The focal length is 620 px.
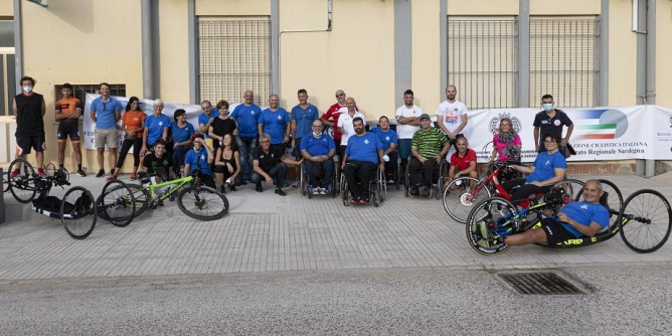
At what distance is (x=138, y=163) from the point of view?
41.2 ft

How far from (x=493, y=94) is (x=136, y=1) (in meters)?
8.18

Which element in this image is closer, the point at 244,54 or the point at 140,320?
the point at 140,320

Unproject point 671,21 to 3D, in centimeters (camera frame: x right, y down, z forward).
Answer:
(757, -330, 1395)

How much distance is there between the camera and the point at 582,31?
1412cm

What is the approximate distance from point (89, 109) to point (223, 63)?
118 inches

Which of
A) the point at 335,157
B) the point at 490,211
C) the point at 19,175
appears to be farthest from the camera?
the point at 335,157

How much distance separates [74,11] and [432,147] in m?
8.18

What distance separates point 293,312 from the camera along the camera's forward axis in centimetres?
549

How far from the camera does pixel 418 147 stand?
37.4 ft

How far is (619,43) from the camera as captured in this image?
551 inches

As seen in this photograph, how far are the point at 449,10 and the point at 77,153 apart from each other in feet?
28.1

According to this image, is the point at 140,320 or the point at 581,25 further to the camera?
the point at 581,25

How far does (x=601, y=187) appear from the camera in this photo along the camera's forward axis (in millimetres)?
7219

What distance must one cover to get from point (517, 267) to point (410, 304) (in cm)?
190

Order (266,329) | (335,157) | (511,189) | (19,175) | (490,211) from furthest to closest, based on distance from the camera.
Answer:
1. (335,157)
2. (19,175)
3. (511,189)
4. (490,211)
5. (266,329)

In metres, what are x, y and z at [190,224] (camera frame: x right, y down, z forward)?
(-2.21, 0.86, 9.39)

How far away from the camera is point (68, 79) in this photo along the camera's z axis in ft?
43.7

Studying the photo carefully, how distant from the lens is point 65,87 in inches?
500

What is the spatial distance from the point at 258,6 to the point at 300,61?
152cm

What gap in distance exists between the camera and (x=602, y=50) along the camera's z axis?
549 inches

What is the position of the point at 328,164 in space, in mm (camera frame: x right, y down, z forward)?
(-136, -64, 11172)
